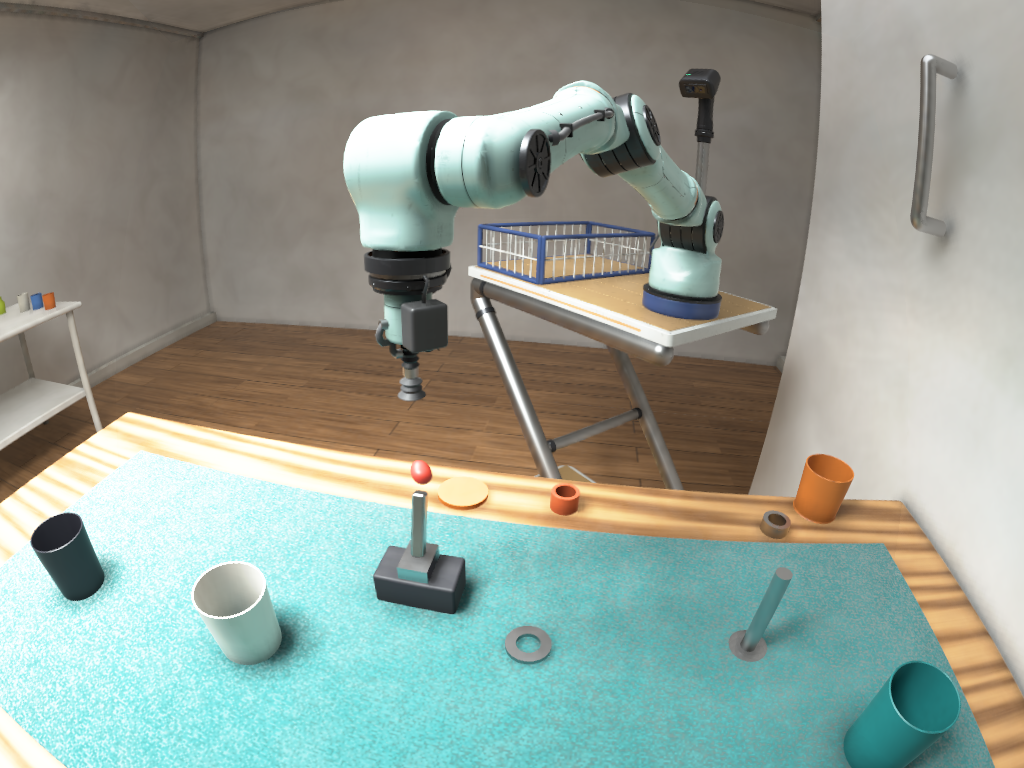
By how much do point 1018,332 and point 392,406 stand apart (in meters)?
2.651

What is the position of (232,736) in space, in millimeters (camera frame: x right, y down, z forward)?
(-275, 347, 358)

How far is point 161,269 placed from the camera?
3401 mm

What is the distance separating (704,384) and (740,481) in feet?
3.732

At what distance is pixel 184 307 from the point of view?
12.324 feet

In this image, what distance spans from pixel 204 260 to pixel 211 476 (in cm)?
411.2

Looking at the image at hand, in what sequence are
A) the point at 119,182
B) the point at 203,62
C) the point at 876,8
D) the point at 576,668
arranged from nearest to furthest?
1. the point at 576,668
2. the point at 876,8
3. the point at 119,182
4. the point at 203,62

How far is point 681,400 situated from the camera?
2.912 m

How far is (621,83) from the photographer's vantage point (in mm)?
2934

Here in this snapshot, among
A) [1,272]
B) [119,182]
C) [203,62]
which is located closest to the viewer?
[1,272]

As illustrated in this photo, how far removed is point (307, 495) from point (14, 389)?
2858 millimetres

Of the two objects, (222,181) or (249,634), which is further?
(222,181)

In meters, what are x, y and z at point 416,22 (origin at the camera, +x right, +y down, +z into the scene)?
(-0.684, -2.590, 2.931)

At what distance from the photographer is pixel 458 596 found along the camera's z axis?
55.8 centimetres

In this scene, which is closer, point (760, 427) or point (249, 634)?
point (249, 634)

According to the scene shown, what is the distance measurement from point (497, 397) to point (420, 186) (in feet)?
8.374

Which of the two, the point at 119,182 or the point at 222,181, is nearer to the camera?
the point at 119,182

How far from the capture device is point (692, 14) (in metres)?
2.639

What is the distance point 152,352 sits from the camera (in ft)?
10.990

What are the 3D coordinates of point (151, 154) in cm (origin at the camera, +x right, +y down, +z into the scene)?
(-286.3, -182.3, 300.3)

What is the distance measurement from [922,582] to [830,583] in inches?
7.32

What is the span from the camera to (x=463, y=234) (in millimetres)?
3530

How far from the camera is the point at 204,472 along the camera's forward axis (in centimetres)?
76.8
